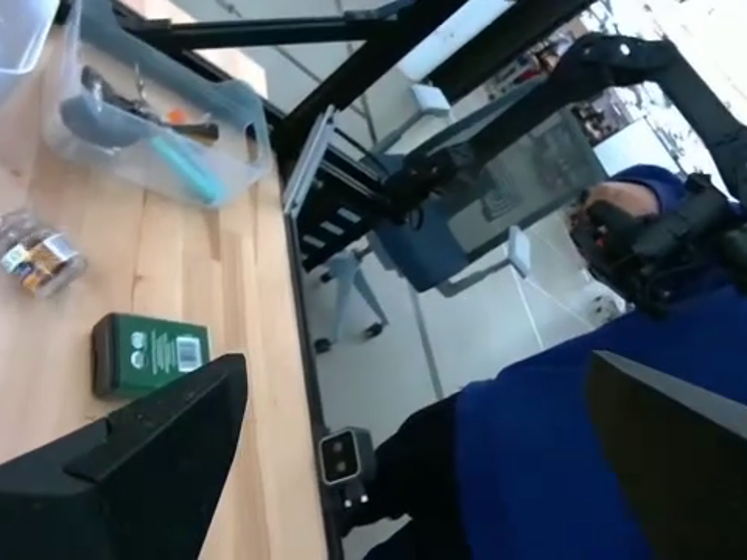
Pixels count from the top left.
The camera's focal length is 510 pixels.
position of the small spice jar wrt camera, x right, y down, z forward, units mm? (-237, -20, 358)
